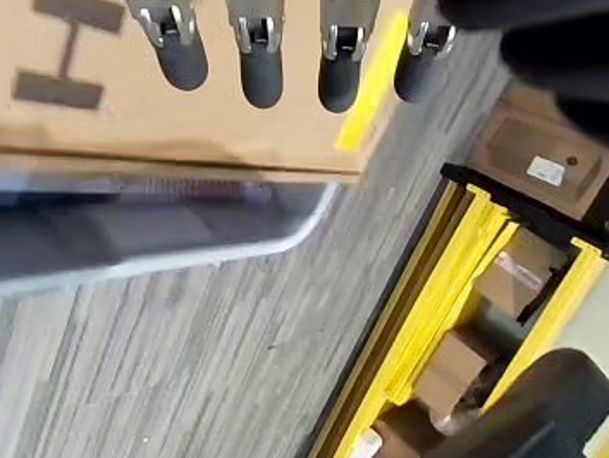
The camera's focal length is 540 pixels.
> Of the two, the spot at pixel (489, 155) and the spot at pixel (164, 129), which one is farther back? Answer in a sentence.
Between the spot at pixel (489, 155) and the spot at pixel (164, 129), the object deeper in the scene is the spot at pixel (489, 155).
> Estimate the camera's range to the spot at pixel (169, 173). Answer in a sentence.
The camera sees the spot at pixel (169, 173) at a depth of 0.319 m.
> Which of the spot at pixel (155, 68) and the spot at pixel (298, 324) is at the front, depth-wise? Answer in a sentence.
Between the spot at pixel (155, 68) and the spot at pixel (298, 324), the one more in the foreground is the spot at pixel (155, 68).
> Distance from camera to the spot at pixel (61, 334): does it exceed 0.79 m? Yes or no?
Yes.
> Estimate the camera's range to the spot at pixel (461, 238). Answer in a sentence.
From where the picture was taken, the spot at pixel (461, 238) is about 1.795 m away.
